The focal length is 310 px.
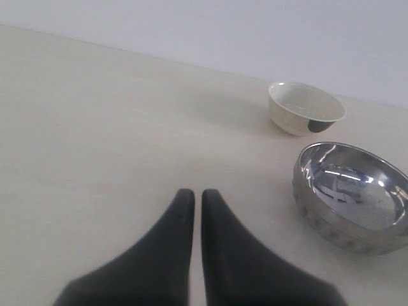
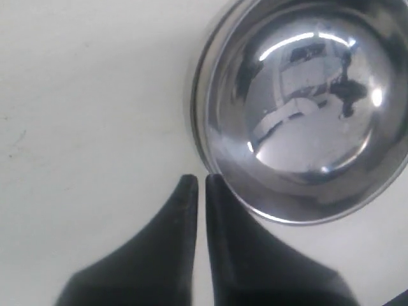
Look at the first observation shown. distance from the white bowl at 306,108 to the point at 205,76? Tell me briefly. Just about 0.206 metres.
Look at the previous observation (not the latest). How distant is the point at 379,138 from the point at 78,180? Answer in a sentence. My estimate is 0.474 metres.
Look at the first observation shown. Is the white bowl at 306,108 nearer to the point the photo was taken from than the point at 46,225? No
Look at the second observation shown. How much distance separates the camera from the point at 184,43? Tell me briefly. Maybe 0.212 metres.
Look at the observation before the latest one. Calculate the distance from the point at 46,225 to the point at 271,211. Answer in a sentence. I'd say 0.233 metres.
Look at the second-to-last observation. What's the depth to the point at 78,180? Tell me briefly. Close to 0.350 metres.
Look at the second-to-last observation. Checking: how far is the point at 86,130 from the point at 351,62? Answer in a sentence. It's about 0.519 metres.
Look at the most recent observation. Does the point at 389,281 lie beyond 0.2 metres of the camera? Yes
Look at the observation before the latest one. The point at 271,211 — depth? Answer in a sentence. I'd say 0.358 metres.
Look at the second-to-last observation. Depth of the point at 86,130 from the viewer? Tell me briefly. About 0.423 metres from the camera.
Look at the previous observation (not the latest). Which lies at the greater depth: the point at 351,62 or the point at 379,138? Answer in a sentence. I think the point at 351,62.
